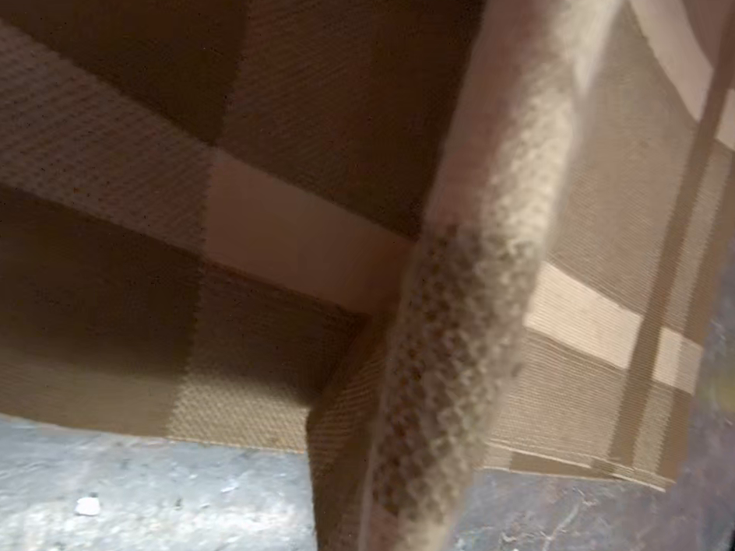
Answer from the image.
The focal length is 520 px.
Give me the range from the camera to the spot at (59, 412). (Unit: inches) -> Maybe 5.4 in.
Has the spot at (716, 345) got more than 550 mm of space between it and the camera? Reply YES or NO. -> NO.
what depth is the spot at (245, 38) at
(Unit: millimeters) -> Depth: 138 mm.
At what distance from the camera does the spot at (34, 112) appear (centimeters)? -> 11.7 cm, roughly.
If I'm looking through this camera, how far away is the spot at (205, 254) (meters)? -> Estimated at 0.141 m.
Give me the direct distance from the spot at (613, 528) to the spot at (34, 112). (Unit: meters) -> 0.395 m or so.
